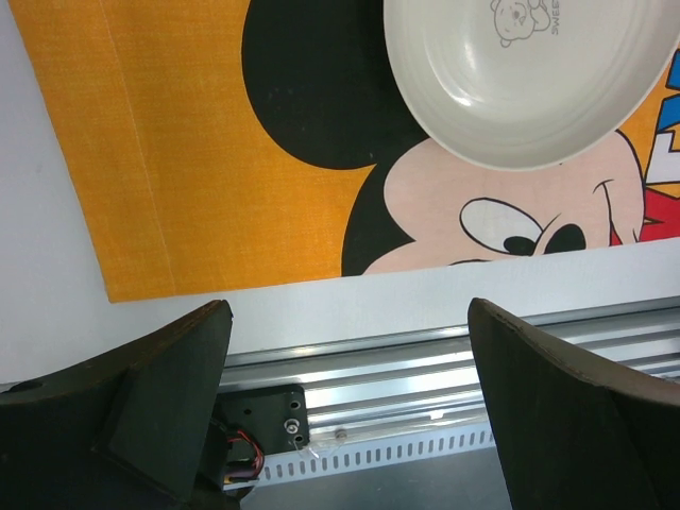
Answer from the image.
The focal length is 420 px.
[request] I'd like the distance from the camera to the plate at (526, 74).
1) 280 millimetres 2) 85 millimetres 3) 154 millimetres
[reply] 1
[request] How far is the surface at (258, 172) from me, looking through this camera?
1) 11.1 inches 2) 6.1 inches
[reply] 1
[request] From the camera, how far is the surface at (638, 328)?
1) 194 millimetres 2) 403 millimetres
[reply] 2
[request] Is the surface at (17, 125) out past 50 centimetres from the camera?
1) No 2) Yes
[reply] 1
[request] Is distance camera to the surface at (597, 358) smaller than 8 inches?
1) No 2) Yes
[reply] 2
